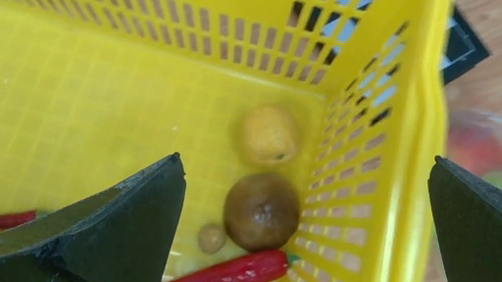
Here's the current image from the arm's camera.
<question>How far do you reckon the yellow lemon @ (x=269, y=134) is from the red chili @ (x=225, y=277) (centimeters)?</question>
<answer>Approx. 13.9 cm.</answer>
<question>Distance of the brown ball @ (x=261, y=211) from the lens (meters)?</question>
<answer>Approx. 0.407 m.</answer>
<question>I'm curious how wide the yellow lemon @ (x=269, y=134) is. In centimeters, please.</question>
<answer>Approx. 5.6 cm.</answer>
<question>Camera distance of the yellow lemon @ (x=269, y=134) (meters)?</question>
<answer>Approx. 0.398 m.</answer>
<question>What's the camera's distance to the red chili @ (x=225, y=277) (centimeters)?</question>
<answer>Approx. 39.2 cm.</answer>
